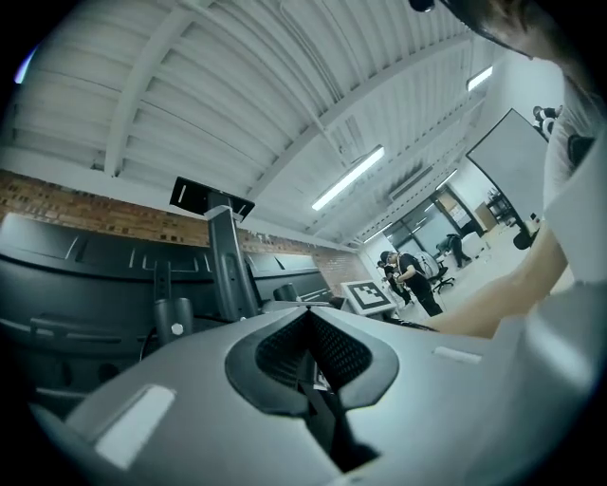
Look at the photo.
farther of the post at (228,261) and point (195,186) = Point (195,186)
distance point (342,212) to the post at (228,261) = 268 cm
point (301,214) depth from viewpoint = 252 cm
